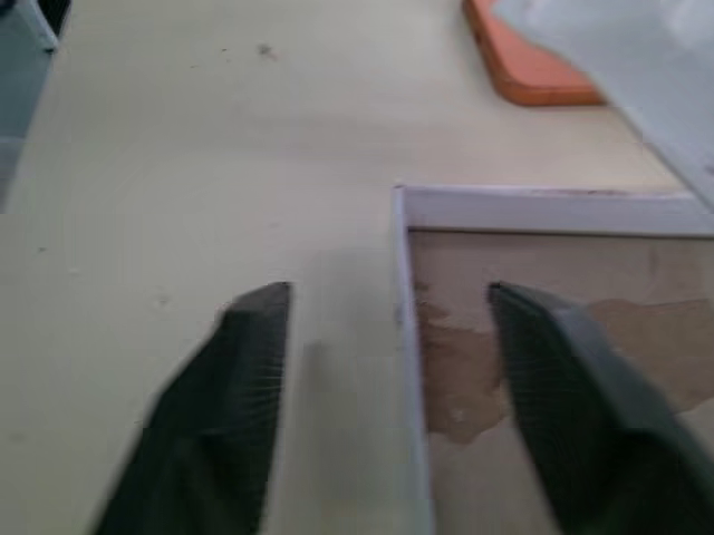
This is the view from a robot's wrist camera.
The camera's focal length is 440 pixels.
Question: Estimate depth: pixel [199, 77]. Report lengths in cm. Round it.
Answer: 17 centimeters

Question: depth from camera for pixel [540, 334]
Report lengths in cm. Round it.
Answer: 7 centimeters

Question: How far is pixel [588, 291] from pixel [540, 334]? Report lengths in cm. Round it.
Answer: 7 centimeters

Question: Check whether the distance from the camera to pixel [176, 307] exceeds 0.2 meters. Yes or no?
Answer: No

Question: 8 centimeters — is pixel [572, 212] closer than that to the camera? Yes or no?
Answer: No

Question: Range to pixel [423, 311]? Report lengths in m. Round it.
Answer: 0.12 meters

